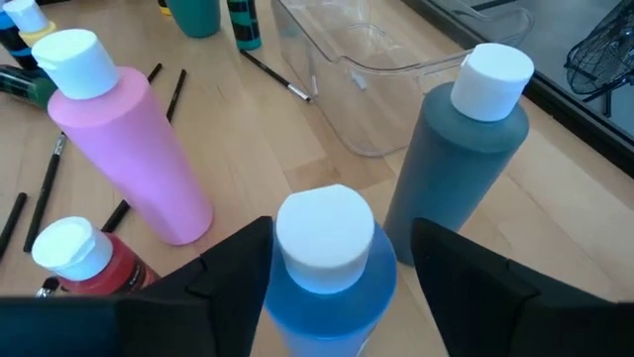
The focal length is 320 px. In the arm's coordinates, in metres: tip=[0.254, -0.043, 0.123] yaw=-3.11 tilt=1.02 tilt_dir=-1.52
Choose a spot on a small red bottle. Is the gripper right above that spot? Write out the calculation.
Small red bottle: at (80, 260)
Spot straight below the gripper: (346, 230)
Gap right in the image: about -0.127 m
Gap up in the image: about 0.010 m (as if seen from straight overhead; perspective puts the point's pixel below the landing spot)
Image right, in the arm's axes = (cos(yaw), sin(yaw)) = (cos(-3.11), sin(-3.11)) = (-1.000, -0.032)
Image up, in the arm's axes = (-sin(yaw), cos(yaw)) = (0.032, -1.000)
Move = gap right * image right + gap up * image up = -0.127 * (-1.000, -0.032) + 0.010 * (0.032, -1.000) = (0.127, -0.006) m
New position = tip + move = (0.254, -0.043) + (0.127, -0.006) = (0.381, -0.049) m
Distance to move = sqrt(0.127^2 + (-0.006)^2) = 0.127 m
Lined up (within 0.02 m)? 0.127 >= 0.02, so no
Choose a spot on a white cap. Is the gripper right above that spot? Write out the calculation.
White cap: at (326, 233)
Spot straight below the gripper: (346, 230)
Gap right in the image: about -0.006 m
Gap up in the image: about -0.012 m
Image right, in the arm's axes = (cos(yaw), sin(yaw)) = (cos(-3.11), sin(-3.11)) = (-1.000, -0.032)
Image up, in the arm's axes = (-sin(yaw), cos(yaw)) = (0.032, -1.000)
Move = gap right * image right + gap up * image up = -0.006 * (-1.000, -0.032) + (-0.012) * (0.032, -1.000) = (0.006, 0.012) m
New position = tip + move = (0.254, -0.043) + (0.006, 0.012) = (0.260, -0.031) m
Distance to move = sqrt(0.006^2 + 0.012^2) = 0.013 m
Lined up (within 0.02 m)? 0.013 < 0.02, so yes
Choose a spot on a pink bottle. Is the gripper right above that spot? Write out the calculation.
Pink bottle: at (130, 160)
Spot straight below the gripper: (346, 230)
Gap right in the image: about -0.114 m
Gap up in the image: about 0.063 m
Image right, in the arm's axes = (cos(yaw), sin(yaw)) = (cos(-3.11), sin(-3.11)) = (-1.000, -0.032)
Image up, in the arm's axes = (-sin(yaw), cos(yaw)) = (0.032, -1.000)
Move = gap right * image right + gap up * image up = -0.114 * (-1.000, -0.032) + 0.063 * (0.032, -1.000) = (0.116, -0.059) m
New position = tip + move = (0.254, -0.043) + (0.116, -0.059) = (0.370, -0.102) m
Distance to move = sqrt(0.116^2 + (-0.059)^2) = 0.130 m
Lined up (within 0.02 m)? 0.130 >= 0.02, so no
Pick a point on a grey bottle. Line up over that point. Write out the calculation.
Grey bottle: at (461, 169)
Spot straight below the gripper: (346, 230)
Gap right in the image: about 0.057 m
Gap up in the image: about 0.043 m
Image right, in the arm's axes = (cos(yaw), sin(yaw)) = (cos(-3.11), sin(-3.11)) = (-1.000, -0.032)
Image up, in the arm's axes = (-sin(yaw), cos(yaw)) = (0.032, -1.000)
Move = gap right * image right + gap up * image up = 0.057 * (-1.000, -0.032) + 0.043 * (0.032, -1.000) = (-0.056, -0.045) m
New position = tip + move = (0.254, -0.043) + (-0.056, -0.045) = (0.198, -0.088) m
Distance to move = sqrt((-0.056)^2 + (-0.045)^2) = 0.072 m
Lined up to begin with (within 0.02 m)? 0.072 >= 0.02, so no
